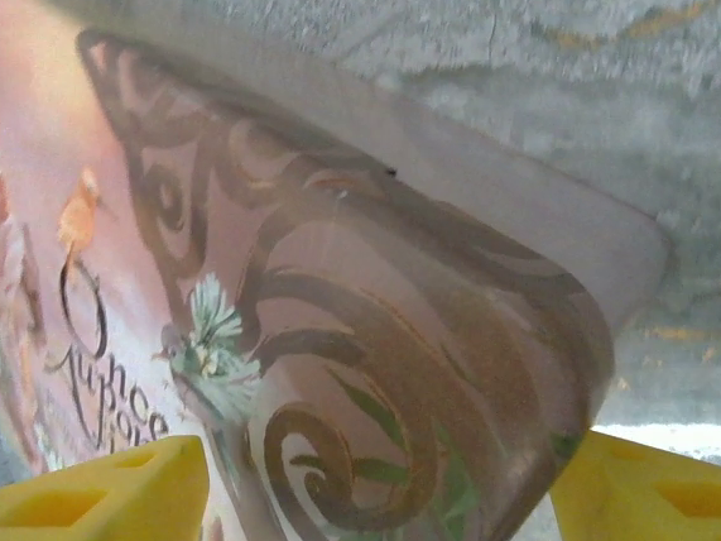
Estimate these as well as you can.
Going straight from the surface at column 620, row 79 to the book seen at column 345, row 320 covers 8.8 cm.
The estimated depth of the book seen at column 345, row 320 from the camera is 8.2 cm.
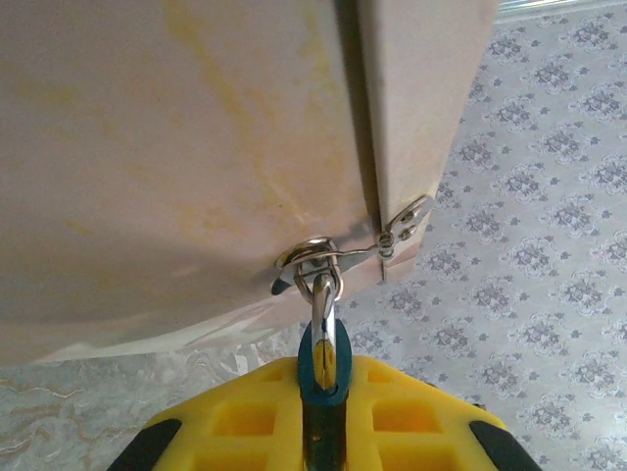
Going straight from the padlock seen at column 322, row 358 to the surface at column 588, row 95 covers 72.5 cm.
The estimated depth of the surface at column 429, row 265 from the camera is 59.5 cm.
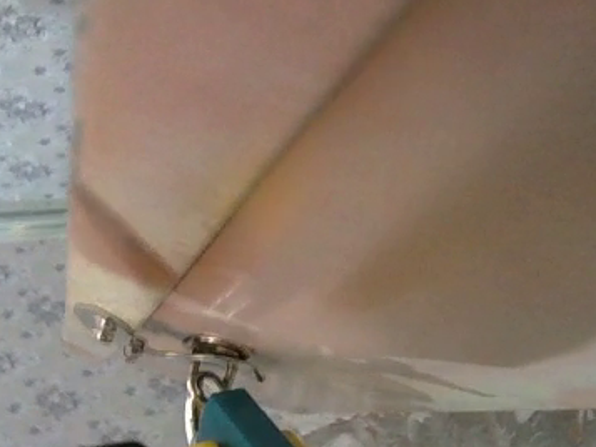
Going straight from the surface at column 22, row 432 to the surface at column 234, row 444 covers 69.5 cm.
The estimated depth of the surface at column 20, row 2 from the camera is 54.3 cm.
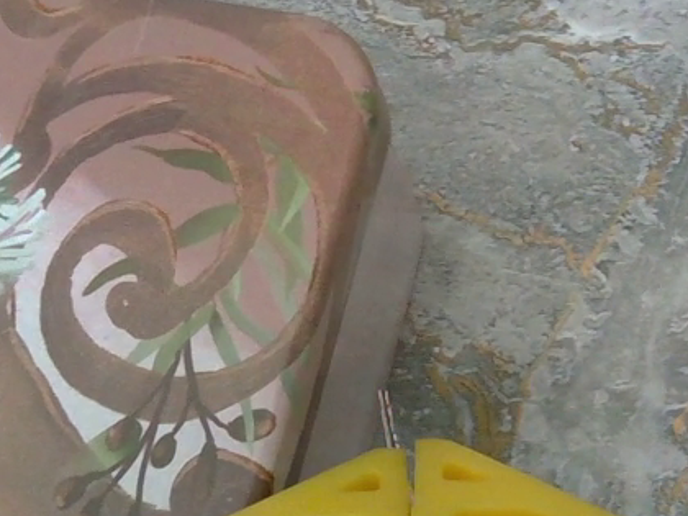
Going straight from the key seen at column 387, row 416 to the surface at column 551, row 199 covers 7.0 cm.
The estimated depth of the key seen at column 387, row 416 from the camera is 16.2 cm.
